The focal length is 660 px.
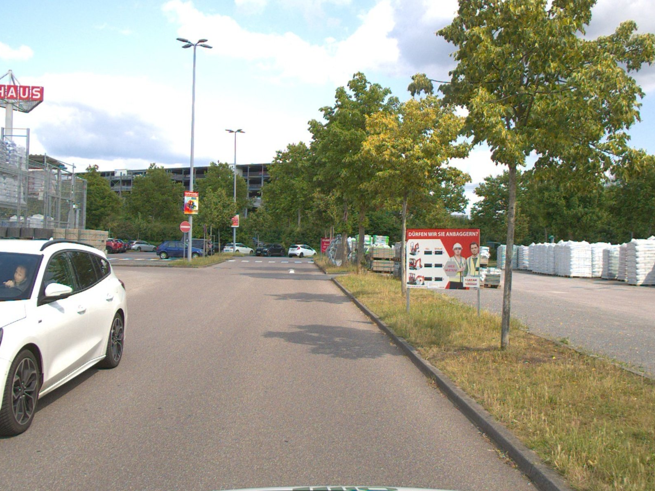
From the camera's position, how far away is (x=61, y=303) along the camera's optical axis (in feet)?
19.9

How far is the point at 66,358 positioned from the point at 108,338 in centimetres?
134

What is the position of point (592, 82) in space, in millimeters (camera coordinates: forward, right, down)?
(7736, 3076, -1797)

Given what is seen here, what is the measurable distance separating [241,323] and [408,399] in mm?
6287

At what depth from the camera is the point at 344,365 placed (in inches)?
326

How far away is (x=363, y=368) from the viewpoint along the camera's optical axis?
8.10 m

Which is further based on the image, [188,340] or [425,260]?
[425,260]

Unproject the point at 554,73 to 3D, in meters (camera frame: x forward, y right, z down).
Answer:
(7.99, 2.71, -1.97)

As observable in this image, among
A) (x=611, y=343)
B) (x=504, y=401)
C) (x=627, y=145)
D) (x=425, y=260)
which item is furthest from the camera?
(x=425, y=260)

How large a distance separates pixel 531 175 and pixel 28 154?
23.8 meters

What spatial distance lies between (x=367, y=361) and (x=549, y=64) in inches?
163

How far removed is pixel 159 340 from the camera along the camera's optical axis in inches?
398

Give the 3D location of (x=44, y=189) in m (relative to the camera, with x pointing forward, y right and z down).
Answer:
(30.11, -13.07, -2.45)

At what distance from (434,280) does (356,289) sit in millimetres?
7958

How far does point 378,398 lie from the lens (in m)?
6.62

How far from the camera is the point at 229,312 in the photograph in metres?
14.4

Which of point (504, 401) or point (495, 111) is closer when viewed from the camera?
point (504, 401)

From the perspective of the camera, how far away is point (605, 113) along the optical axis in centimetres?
731

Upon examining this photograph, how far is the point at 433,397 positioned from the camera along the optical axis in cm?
662

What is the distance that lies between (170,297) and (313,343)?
8898 mm

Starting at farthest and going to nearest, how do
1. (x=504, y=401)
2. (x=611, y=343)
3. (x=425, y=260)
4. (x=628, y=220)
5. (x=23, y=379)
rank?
(x=628, y=220)
(x=425, y=260)
(x=611, y=343)
(x=504, y=401)
(x=23, y=379)

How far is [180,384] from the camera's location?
708 cm
